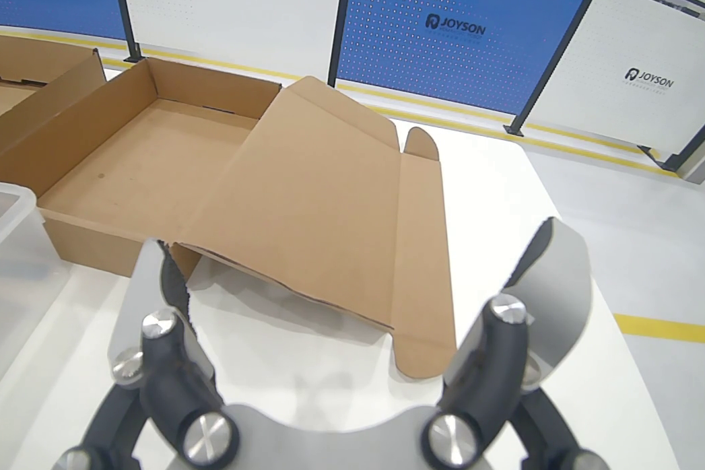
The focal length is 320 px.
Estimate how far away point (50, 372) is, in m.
0.235
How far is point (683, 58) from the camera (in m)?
1.977
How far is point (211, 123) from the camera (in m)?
0.485
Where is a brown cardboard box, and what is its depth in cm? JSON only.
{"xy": [297, 185], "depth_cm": 35.2}
